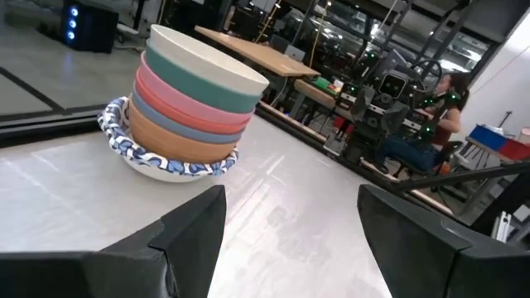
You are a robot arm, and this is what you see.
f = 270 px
Which way is the blue-patterned white bowl at 166,170 from the fingertips, left or right, and how far?
1: left 13 centimeters 2: right 13 centimeters
Answer:
1
Relative to the TCP, is the teal bowl at 233,102 off to the right?
1: No 2: Yes
Answer:
1
how far left-right is the pink bowl at 180,102 relative to the hand
1: right 11 centimeters 2: left 11 centimeters
Answer:
2
Question for the scene: gripper goes 30 centimeters ahead in its facing direction — is the pink bowl at 180,102 still beyond it?
1: Yes 2: No
Answer:
2
